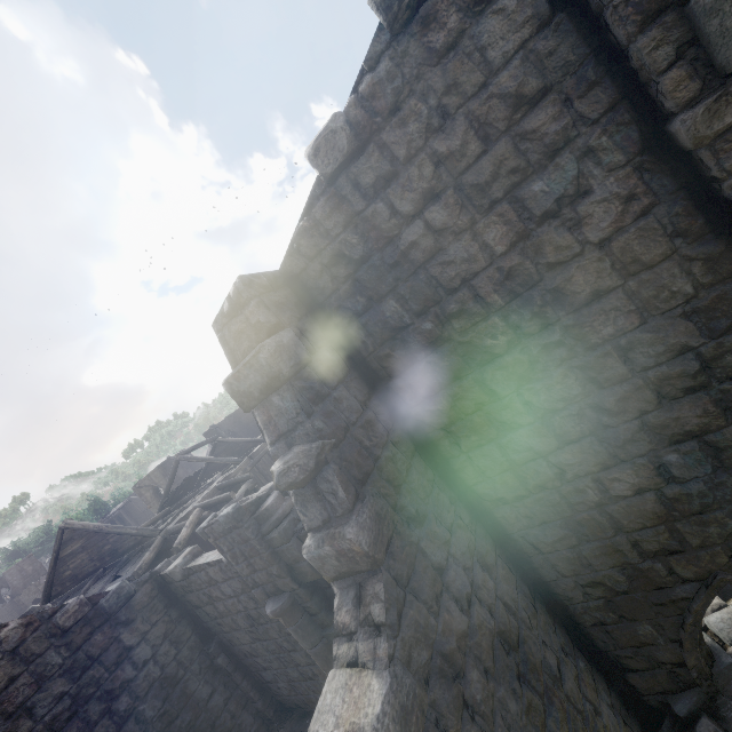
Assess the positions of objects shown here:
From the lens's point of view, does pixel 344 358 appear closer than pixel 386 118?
No

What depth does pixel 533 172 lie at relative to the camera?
3.62 m

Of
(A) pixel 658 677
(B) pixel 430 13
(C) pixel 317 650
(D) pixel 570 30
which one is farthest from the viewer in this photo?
(C) pixel 317 650

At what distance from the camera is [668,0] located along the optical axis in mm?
2707

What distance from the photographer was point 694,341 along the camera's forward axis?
12.0ft

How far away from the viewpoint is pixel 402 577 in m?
3.64

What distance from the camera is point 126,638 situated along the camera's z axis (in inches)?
350

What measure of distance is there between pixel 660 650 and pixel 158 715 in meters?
10.5

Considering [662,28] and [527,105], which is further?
[527,105]

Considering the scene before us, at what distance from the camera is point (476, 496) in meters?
5.28

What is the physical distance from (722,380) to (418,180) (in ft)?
12.3

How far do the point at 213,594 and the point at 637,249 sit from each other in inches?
433

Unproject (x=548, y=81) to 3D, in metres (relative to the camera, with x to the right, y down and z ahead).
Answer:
(1.66, -2.59, 3.33)

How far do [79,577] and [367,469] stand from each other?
2336cm

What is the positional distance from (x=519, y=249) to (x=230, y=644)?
39.1 ft

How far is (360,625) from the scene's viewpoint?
11.1 ft

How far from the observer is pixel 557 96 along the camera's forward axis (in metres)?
3.35

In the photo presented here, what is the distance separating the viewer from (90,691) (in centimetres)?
802

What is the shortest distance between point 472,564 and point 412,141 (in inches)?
198

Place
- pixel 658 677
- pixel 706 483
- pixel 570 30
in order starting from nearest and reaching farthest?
pixel 570 30 → pixel 706 483 → pixel 658 677

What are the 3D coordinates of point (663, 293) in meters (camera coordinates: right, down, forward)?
(2.94, -0.72, 3.62)

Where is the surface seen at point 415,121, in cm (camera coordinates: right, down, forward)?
(52, -254, 381)

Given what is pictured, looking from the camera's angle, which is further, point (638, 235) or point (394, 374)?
point (394, 374)
